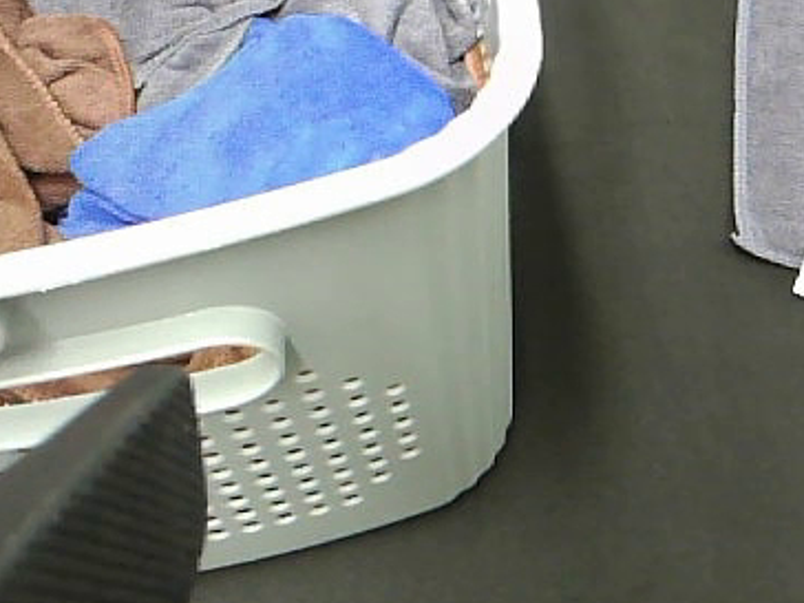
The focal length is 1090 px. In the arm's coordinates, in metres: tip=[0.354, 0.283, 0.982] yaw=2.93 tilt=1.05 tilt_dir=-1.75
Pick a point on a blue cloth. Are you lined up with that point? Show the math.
Blue cloth: at (316, 96)
Going straight down, the gripper lands: below the picture
Offset right in the picture: about -0.084 m
Offset up in the picture: about 0.228 m
Picture right, in the arm's axes = (cos(yaw), sin(yaw)) = (cos(2.93), sin(2.93)) = (-0.978, 0.210)
Picture up, in the arm's axes = (-sin(yaw), cos(yaw)) = (-0.210, -0.978)
Move = offset right * picture right + offset up * picture up = -0.084 * (-0.978, 0.210) + 0.228 * (-0.210, -0.978) = (0.034, -0.241) m
Goal = tip + move = (0.354, 0.283) + (0.034, -0.241) = (0.388, 0.042) m
Length of the move = sqrt(0.034^2 + (-0.241)^2) = 0.243 m
Lined up (within 0.02 m)? 0.243 >= 0.02, so no
